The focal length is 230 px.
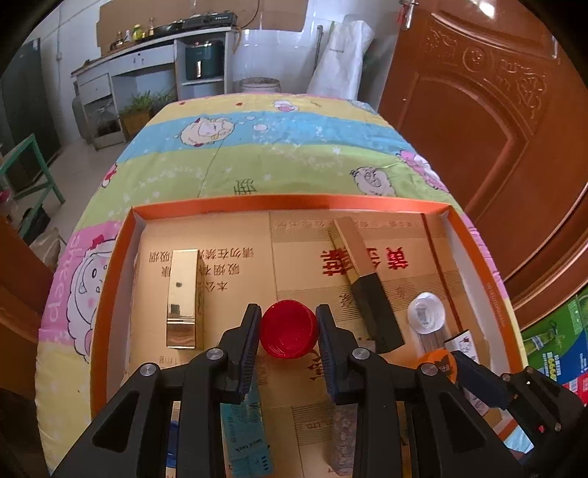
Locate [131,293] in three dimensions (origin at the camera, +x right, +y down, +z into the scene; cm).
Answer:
(-11.1, 2.9, 12.8)

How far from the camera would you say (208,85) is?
1.174 m

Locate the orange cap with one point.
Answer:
(438, 362)

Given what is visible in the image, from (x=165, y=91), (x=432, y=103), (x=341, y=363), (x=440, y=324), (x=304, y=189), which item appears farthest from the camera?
(x=165, y=91)

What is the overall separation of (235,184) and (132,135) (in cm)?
167.7

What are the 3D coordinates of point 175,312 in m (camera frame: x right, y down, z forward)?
(-0.065, 0.034, 0.113)

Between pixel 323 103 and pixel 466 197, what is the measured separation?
456mm

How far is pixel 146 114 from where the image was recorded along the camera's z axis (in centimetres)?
110.8

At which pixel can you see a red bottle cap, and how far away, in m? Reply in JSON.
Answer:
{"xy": [289, 330], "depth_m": 0.112}

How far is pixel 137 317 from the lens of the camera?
0.396 ft

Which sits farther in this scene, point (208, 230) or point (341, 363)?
point (208, 230)

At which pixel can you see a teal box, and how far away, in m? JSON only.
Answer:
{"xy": [247, 432], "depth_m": 0.087}

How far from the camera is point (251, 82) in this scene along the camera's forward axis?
1267 mm

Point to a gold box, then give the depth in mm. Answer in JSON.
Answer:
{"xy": [184, 297], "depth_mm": 117}

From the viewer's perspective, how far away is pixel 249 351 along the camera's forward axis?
0.084 m

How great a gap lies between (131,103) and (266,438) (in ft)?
6.458

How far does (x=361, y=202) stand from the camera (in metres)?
0.178

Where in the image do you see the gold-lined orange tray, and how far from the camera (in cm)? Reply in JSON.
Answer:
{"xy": [294, 202], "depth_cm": 17.0}

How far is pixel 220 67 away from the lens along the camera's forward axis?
3.477 feet

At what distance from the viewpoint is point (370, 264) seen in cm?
14.4

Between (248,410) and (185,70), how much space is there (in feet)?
5.605

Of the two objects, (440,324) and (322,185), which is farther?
(322,185)
